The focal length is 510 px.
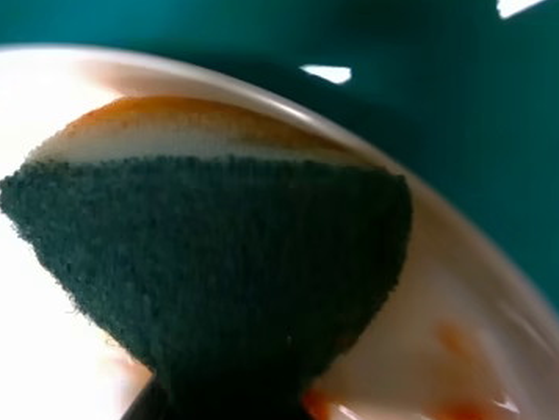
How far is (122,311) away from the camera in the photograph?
0.066 metres

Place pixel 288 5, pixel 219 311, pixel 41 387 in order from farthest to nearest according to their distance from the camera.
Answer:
pixel 41 387
pixel 288 5
pixel 219 311

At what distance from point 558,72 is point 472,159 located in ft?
0.058

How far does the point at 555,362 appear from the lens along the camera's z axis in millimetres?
96

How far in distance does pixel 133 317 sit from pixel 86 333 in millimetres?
52

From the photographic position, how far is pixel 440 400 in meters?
0.104

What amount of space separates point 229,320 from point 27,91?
0.058 metres

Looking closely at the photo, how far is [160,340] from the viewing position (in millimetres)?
67

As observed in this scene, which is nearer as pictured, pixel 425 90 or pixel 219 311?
pixel 219 311

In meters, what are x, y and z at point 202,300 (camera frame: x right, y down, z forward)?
(-0.010, 0.012, 0.066)

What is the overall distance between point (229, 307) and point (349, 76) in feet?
0.152

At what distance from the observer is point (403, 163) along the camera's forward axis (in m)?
0.092

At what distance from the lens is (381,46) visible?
87 millimetres

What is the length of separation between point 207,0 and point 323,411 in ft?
0.273

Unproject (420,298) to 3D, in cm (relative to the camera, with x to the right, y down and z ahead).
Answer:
(2.5, 1.6, 9.6)

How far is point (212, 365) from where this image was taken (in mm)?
69

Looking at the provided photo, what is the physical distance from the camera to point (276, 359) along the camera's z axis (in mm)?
70

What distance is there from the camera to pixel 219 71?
0.093 metres

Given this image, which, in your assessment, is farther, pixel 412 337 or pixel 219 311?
pixel 412 337

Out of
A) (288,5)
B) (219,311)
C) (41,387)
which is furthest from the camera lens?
(41,387)

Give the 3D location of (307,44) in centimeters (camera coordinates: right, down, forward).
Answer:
(0.5, -2.9, 8.9)

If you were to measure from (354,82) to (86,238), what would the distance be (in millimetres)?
52

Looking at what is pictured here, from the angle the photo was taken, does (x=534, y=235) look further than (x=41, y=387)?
No
